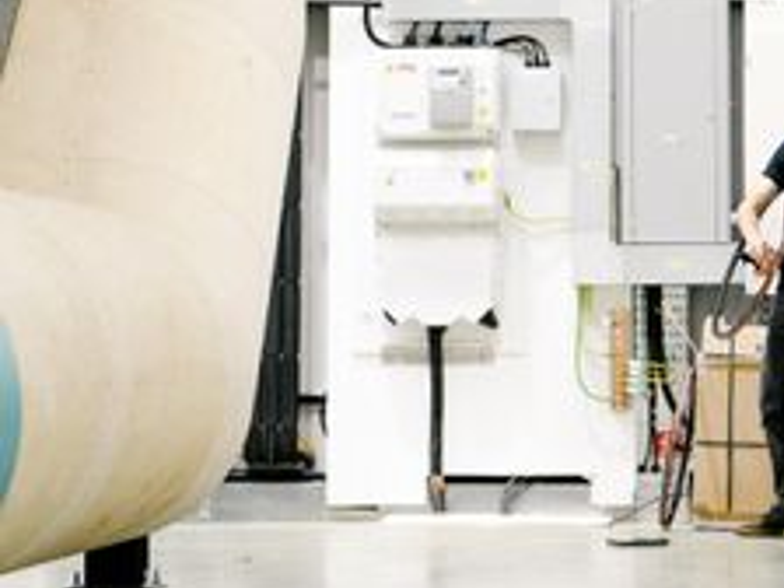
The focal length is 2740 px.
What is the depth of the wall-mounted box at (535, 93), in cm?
1153.1
